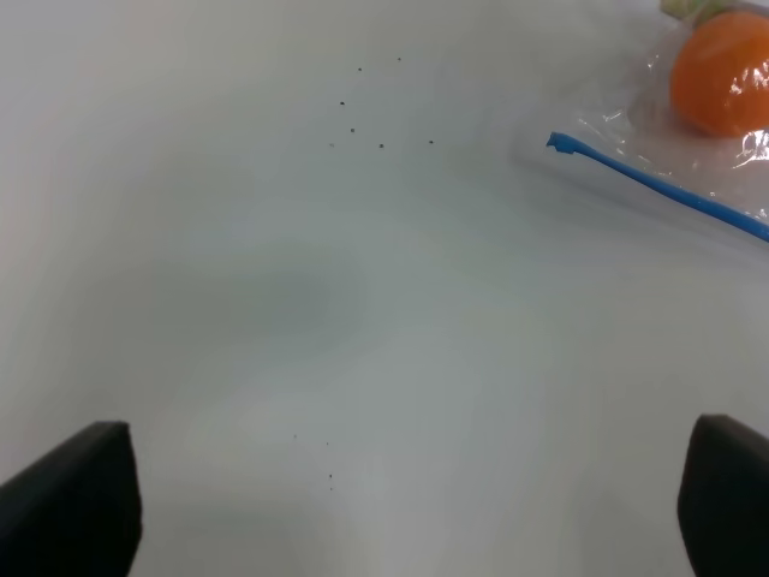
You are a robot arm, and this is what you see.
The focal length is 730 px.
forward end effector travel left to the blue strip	34.6 cm
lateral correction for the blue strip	10.7 cm right
